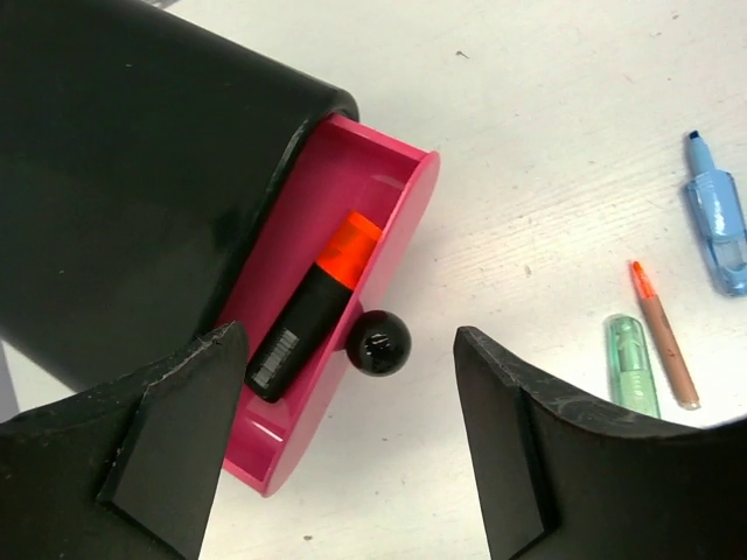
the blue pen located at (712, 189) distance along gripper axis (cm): 16.3
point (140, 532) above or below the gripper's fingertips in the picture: below
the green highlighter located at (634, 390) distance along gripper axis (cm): 6.1
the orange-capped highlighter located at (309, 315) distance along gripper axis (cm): 4.5
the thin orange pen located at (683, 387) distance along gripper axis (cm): 6.1
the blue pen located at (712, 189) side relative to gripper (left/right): right
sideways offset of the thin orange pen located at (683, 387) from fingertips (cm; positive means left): -22.2
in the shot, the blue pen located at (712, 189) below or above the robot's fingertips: above
